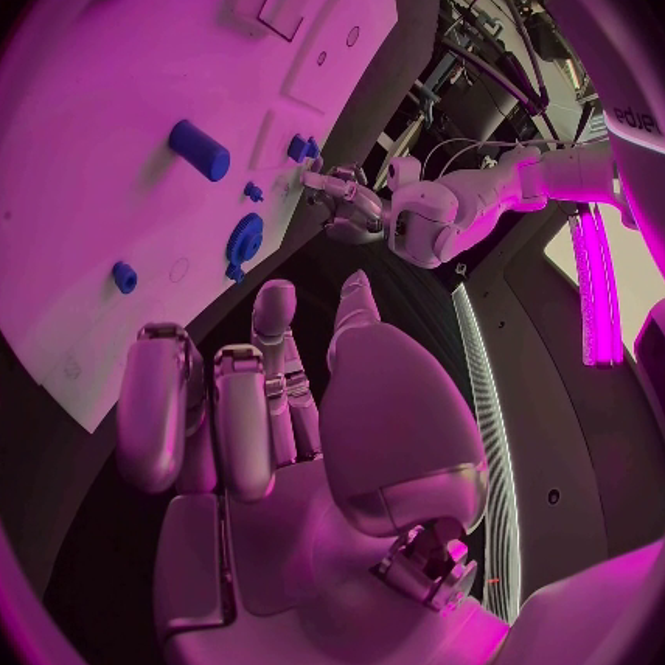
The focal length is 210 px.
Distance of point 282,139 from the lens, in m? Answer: 0.180 m.
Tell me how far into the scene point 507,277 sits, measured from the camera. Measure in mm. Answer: 1891 mm.
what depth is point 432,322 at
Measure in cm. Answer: 185.9 cm.
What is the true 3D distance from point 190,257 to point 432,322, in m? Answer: 2.008 m.
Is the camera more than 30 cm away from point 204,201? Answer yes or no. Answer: No.
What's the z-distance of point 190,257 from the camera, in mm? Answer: 174 mm.
